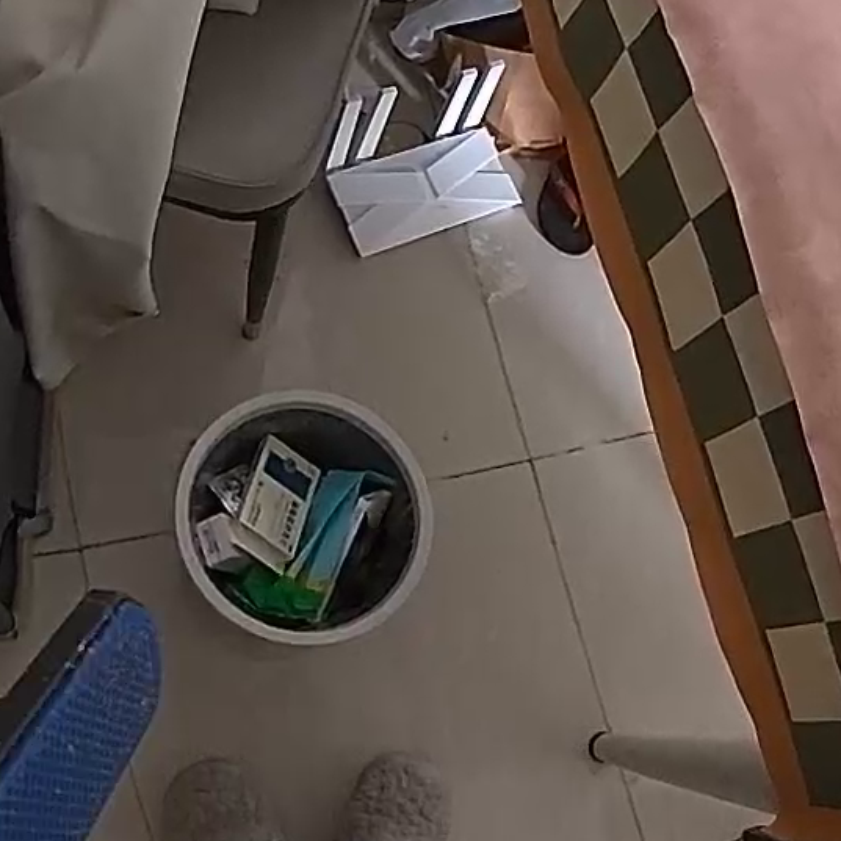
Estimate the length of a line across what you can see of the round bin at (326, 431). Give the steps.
Actual span ≈ 24.9 cm
Edges: (303, 392), (303, 646)
Span in the image = 646 - 392 = 254 px
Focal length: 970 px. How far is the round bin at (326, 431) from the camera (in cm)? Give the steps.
Depth = focal length · actual span / span in the image = 970 · 24.9 / 254 = 95.1 cm
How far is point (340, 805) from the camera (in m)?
1.004
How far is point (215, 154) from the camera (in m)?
0.792
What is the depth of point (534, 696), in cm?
113.7
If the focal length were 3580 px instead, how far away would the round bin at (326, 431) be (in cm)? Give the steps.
Depth = focal length · actual span / span in the image = 3580 · 24.9 / 254 = 351.0 cm
